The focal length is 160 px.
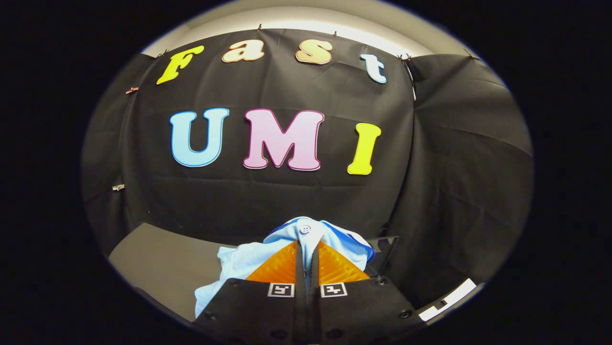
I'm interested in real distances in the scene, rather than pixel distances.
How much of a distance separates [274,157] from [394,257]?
1.008 m

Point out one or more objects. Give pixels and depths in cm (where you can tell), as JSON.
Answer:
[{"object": "grey tabletop", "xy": [158, 259]}, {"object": "dark see-through panel", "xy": [385, 251]}, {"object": "single white button", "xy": [305, 229]}, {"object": "light blue shirt", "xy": [249, 261]}, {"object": "black cloth wall", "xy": [286, 201], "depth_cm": 73.4}]

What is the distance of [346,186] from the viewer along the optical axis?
2.518 feet

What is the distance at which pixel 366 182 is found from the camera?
781 millimetres

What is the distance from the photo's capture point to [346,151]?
28.36 inches

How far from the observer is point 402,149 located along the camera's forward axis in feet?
2.534

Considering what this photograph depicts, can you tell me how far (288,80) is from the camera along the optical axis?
1.914 ft

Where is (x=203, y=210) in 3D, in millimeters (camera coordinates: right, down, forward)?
(-544, 184, 666)

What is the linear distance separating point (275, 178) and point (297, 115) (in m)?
0.338

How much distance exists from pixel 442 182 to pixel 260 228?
3.240 ft

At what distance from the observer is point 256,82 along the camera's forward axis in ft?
1.830

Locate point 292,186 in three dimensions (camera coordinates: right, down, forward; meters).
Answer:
(-0.076, 0.037, 0.720)

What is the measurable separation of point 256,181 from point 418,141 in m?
0.916

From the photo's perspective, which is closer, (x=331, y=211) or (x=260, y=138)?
(x=260, y=138)

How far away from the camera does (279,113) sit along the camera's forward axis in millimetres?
623

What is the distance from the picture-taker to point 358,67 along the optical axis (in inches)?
23.99

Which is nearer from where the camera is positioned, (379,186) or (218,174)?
(218,174)

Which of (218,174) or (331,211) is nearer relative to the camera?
(218,174)
